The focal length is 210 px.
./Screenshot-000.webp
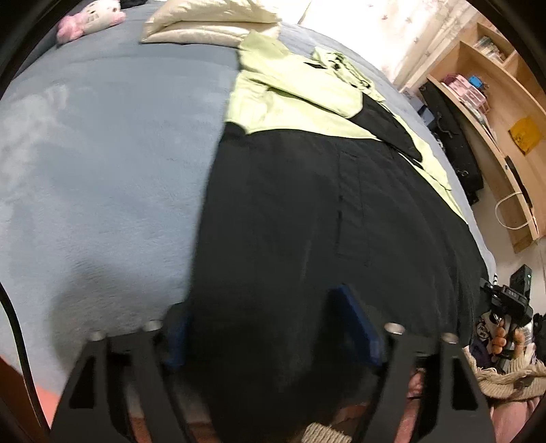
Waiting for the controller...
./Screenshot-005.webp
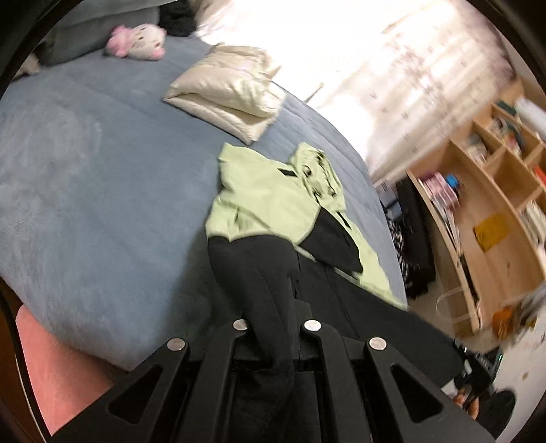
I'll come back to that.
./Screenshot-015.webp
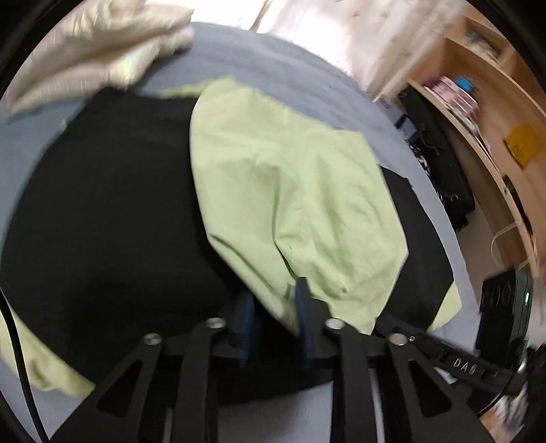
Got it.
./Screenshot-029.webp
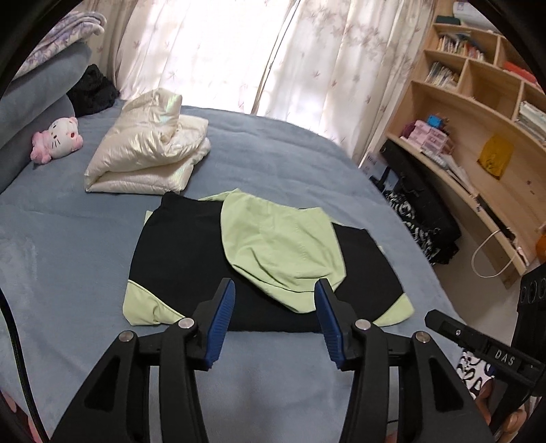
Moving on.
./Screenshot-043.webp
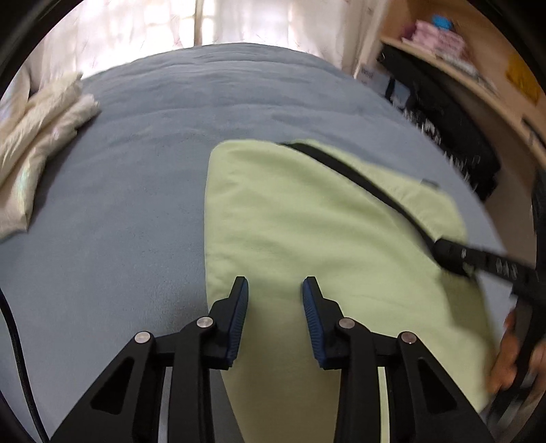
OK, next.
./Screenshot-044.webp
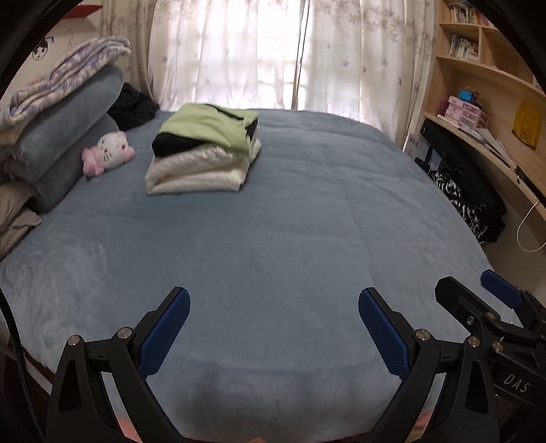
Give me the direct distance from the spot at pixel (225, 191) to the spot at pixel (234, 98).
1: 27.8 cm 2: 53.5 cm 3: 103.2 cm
3
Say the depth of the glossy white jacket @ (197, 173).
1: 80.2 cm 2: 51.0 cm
2
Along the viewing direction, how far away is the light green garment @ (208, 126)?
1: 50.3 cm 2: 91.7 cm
1
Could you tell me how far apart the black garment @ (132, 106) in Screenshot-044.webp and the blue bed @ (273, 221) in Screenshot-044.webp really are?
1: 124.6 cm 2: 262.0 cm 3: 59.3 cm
1
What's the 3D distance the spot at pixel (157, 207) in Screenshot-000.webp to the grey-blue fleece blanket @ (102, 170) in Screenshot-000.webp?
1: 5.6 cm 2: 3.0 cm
1
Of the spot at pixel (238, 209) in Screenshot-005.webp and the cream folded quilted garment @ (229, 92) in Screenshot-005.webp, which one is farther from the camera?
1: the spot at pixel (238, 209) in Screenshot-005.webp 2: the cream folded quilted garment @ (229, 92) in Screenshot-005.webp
2
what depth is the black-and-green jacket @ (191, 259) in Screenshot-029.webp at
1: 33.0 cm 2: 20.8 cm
1
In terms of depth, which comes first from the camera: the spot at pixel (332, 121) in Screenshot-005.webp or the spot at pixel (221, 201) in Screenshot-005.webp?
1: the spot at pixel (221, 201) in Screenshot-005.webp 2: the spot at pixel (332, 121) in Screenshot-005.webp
1
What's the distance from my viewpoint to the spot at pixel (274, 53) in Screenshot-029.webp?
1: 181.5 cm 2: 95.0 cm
2
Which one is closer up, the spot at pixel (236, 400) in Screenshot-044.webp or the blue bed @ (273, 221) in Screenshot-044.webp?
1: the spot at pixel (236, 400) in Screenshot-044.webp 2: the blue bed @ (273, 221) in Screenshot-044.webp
1
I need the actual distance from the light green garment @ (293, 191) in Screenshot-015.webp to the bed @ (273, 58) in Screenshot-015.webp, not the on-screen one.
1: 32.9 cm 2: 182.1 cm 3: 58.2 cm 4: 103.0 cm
3
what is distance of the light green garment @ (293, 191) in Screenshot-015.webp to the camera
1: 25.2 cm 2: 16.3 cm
2
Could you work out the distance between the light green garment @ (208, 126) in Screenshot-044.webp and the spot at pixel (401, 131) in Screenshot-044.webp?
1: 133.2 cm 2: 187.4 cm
1
